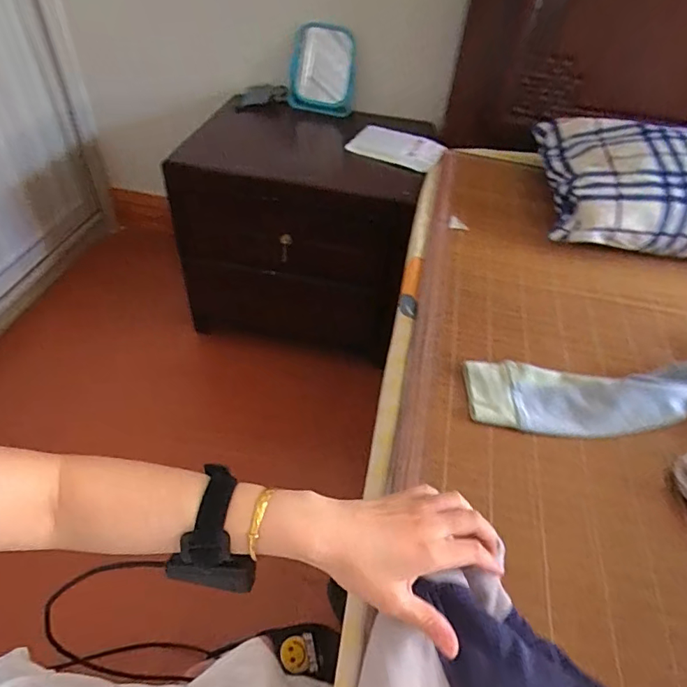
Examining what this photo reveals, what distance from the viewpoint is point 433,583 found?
0.378 meters

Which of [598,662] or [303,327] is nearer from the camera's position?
[598,662]

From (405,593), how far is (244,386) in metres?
1.029

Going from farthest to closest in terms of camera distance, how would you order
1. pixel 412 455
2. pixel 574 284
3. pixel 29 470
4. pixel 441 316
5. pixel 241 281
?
pixel 241 281 > pixel 574 284 > pixel 441 316 > pixel 412 455 > pixel 29 470

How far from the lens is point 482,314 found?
0.688 metres

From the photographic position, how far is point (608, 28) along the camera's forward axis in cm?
92.8

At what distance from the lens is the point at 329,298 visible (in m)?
1.161

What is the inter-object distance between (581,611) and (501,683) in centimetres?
12.1

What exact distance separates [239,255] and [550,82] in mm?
747

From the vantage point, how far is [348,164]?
1029 millimetres

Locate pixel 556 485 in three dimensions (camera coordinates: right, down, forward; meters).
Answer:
(0.226, 0.151, 0.506)

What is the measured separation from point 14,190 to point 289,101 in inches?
30.24

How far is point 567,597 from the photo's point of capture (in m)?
0.428

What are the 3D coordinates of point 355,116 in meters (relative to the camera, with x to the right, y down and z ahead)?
(0.029, -0.567, 1.191)

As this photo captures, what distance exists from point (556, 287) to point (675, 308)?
0.612ft

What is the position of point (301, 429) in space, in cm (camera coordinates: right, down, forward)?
(-11.7, 23.9, 132.5)

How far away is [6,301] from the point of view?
116.1 cm

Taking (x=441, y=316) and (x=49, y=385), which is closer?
(x=441, y=316)

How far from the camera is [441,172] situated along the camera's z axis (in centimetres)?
97.4

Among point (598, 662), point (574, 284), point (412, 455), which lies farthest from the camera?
point (574, 284)

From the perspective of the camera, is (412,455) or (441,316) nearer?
(412,455)

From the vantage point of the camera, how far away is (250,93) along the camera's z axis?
1138 mm

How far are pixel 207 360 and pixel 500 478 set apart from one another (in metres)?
0.980
